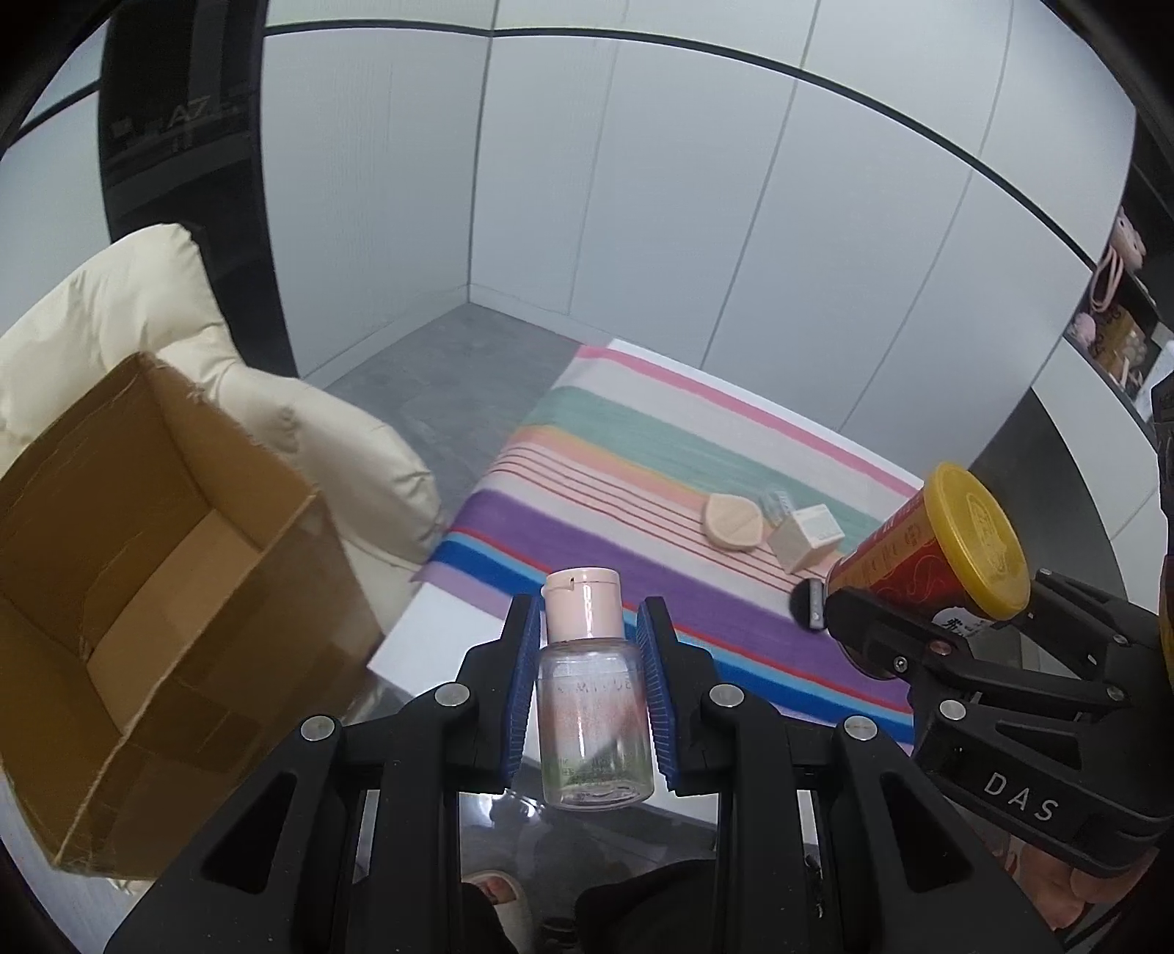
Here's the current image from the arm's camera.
[INFO] nearer to lens (the striped cloth near x=609, y=472 / the pink cap near x=585, y=607): pink cap
[INFO] distance camera to the beige diamond-shaped puff near x=731, y=521 (centimetres): 42.8
[INFO] the pink cap near x=585, y=607 span across (centimetres): 2.0
